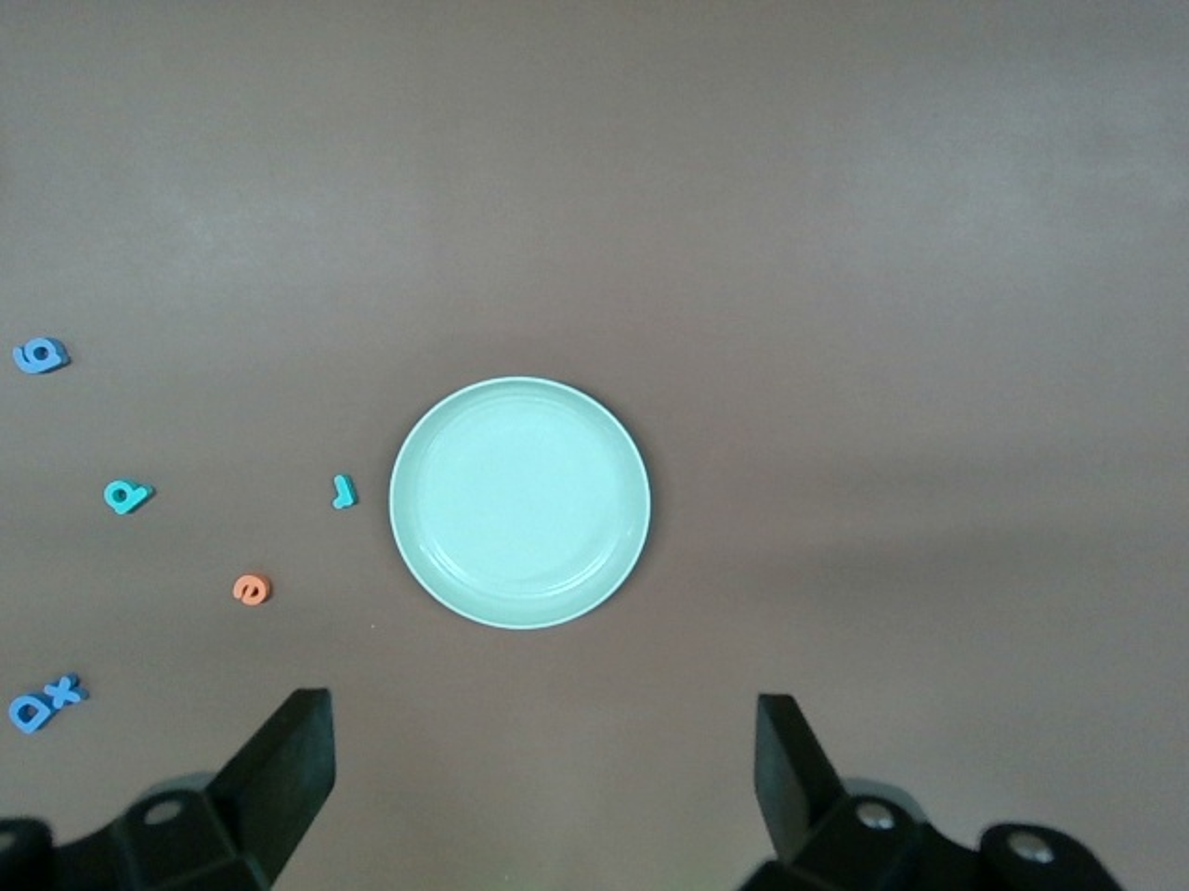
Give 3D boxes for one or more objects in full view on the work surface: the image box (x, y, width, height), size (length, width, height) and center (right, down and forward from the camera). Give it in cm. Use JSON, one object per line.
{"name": "mint green plate", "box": [390, 377, 260, 252], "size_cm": [19.6, 19.2, 2.0], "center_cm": [-5.7, 4.6, 56.5]}

